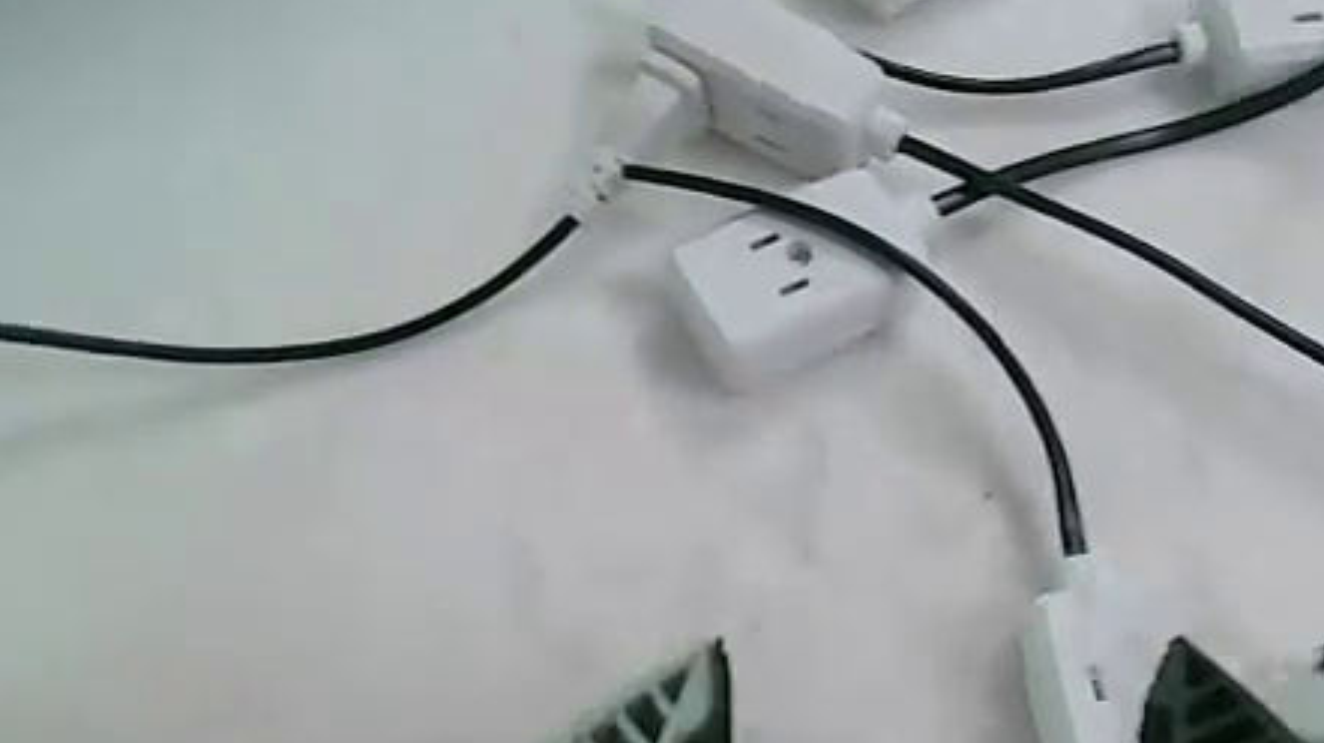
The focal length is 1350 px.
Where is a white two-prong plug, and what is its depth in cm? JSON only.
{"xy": [1079, 693], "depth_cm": 25.4}
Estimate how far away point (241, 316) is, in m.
0.296
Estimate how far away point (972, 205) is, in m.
0.299
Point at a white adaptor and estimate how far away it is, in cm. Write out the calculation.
Location: (750, 64)
Opposite edges: (650, 12), (891, 151)
Apparent span = √((891 − 650)² + (151 − 12)²) = 278 px
True span ≈ 5.9 cm
Distance from the camera = focal length × true span / apparent span = 1350 × 5.9 / 278 = 28.7 cm
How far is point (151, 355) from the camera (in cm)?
29.0
